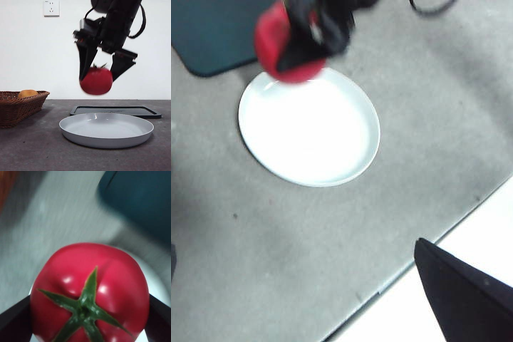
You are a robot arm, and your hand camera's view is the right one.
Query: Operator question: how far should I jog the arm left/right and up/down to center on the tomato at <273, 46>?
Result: 2.3 cm to the left, then 7.4 cm up
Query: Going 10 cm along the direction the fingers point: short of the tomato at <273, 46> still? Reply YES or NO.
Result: YES
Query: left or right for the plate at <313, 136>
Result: right
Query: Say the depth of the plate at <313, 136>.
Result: about 42.4 cm
